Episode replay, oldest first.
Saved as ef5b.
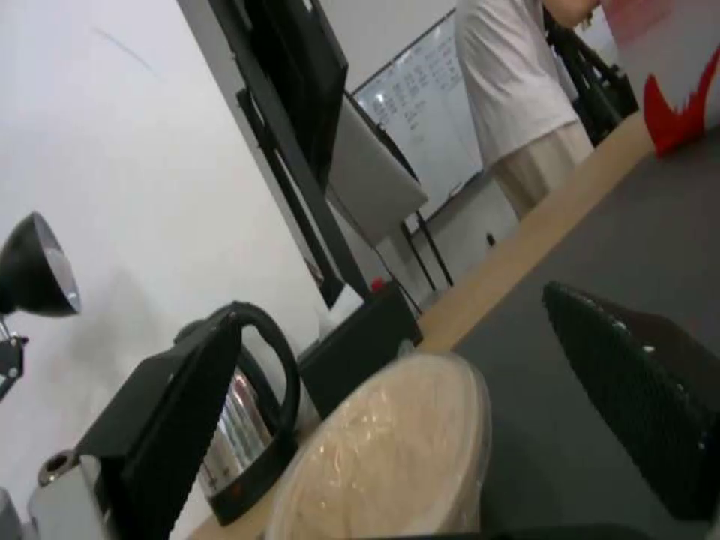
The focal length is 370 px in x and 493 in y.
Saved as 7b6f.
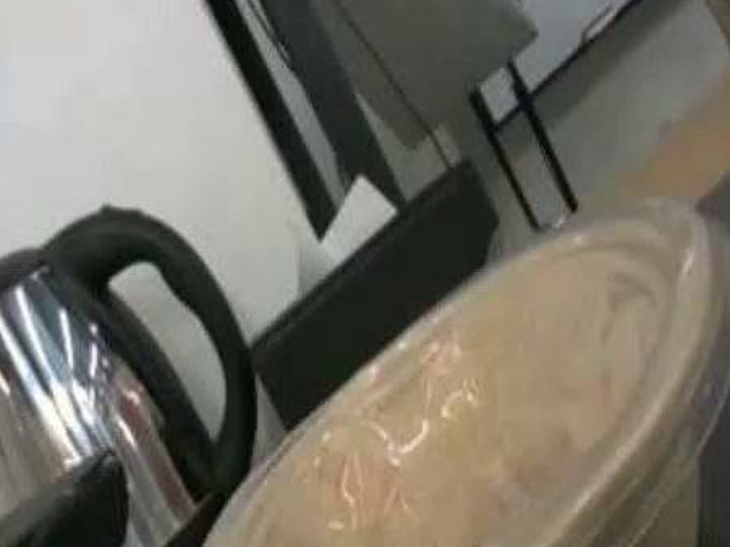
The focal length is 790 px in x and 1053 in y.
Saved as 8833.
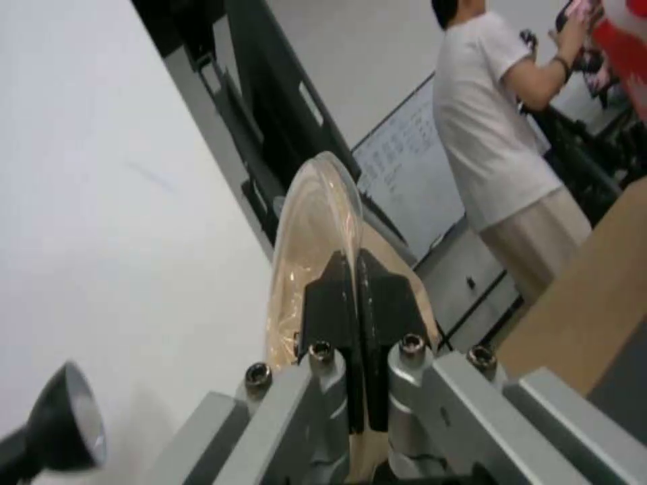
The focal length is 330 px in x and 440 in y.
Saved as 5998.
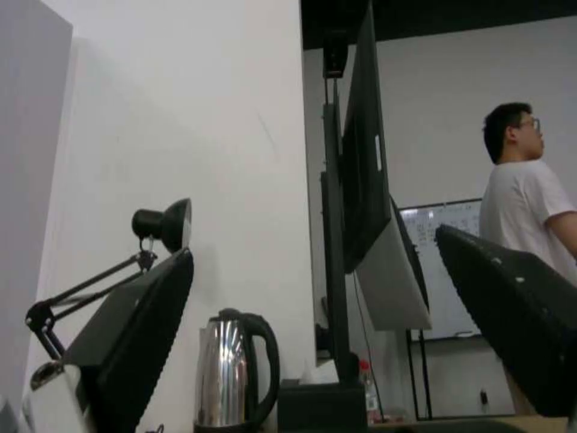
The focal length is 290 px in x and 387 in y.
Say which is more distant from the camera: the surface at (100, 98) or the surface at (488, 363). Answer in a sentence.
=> That's the surface at (488, 363).
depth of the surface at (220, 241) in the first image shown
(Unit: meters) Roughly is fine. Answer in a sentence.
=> The camera is 0.71 meters from the surface at (220, 241) in the first image shown.
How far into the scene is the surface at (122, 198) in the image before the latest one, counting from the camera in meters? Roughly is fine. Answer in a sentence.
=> Its depth is about 0.64 meters.
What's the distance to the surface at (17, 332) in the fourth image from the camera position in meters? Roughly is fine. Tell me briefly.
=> Approximately 0.86 meters.
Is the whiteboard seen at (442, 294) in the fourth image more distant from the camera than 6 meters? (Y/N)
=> N
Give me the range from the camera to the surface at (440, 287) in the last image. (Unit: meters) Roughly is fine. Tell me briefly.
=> 2.59 meters from the camera.
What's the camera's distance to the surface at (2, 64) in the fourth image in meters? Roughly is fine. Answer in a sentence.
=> Its depth is about 0.83 meters.
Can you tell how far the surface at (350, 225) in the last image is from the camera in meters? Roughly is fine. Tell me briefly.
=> 1.07 meters or so.
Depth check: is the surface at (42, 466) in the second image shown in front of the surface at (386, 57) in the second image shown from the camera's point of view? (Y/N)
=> Y
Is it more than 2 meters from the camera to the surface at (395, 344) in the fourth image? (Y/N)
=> Y
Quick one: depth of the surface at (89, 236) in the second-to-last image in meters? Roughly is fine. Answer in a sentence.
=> The camera is 0.62 meters from the surface at (89, 236) in the second-to-last image.
